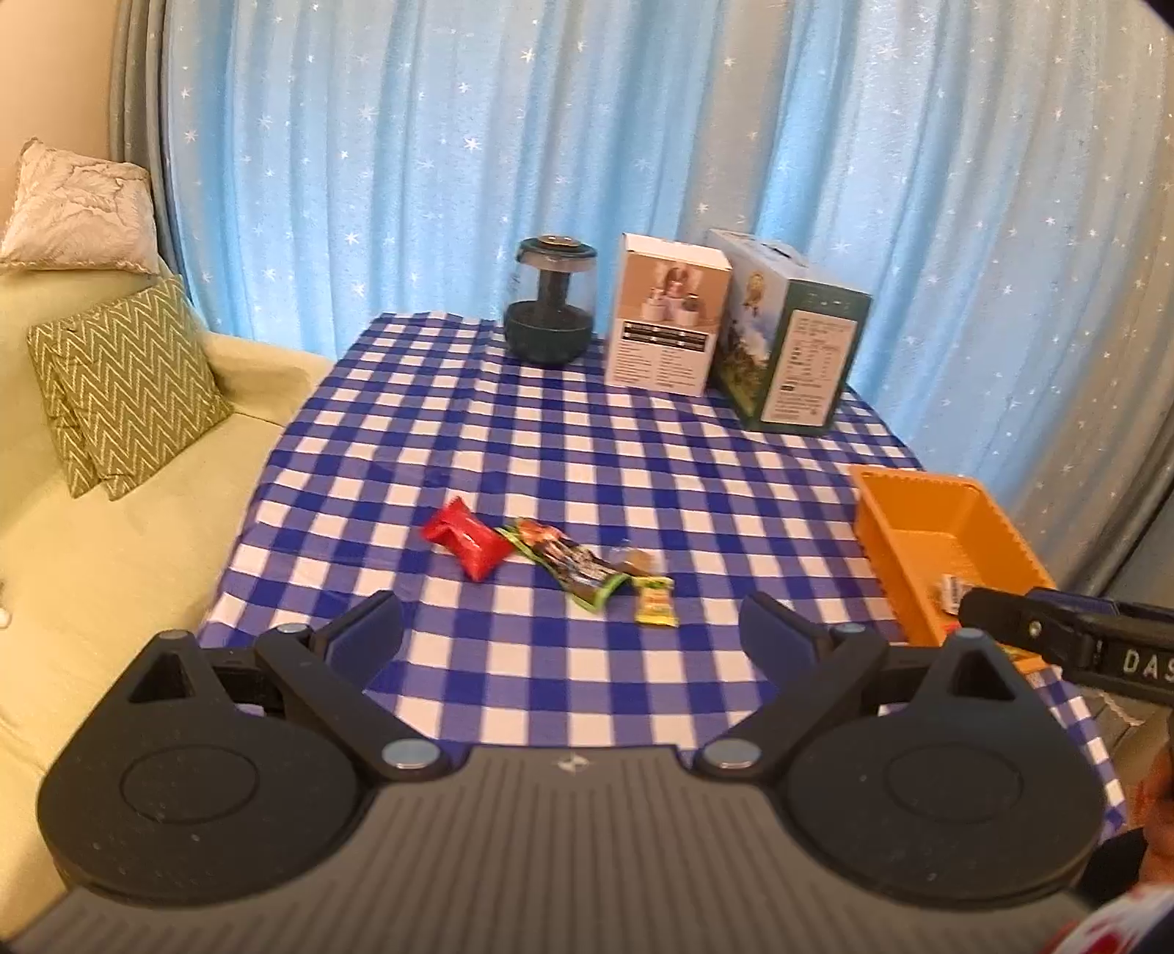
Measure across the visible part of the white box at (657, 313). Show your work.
True span ≈ 14.0 cm
Edge pixels: (613, 307), (721, 323)
Apparent span = √((721 − 613)² + (323 − 307)²) = 109 px
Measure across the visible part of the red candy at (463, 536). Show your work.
True span ≈ 6.6 cm
Edge pixels: (436, 512), (495, 566)
Apparent span = √((495 − 436)² + (566 − 512)²) = 80 px
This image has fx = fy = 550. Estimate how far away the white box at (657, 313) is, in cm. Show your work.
Depth = focal length × true span / apparent span = 550 × 14.0 / 109 = 70.6 cm
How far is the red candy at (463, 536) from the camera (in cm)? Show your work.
Depth = focal length × true span / apparent span = 550 × 6.6 / 80 = 45.4 cm
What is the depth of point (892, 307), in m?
0.881
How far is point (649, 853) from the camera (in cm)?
4.4
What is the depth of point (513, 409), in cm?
63.5
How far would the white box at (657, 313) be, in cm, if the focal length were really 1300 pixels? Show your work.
Depth = focal length × true span / apparent span = 1300 × 14.0 / 109 = 167.0 cm
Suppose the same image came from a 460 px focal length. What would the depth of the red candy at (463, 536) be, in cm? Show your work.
Depth = focal length × true span / apparent span = 460 × 6.6 / 80 = 38.0 cm
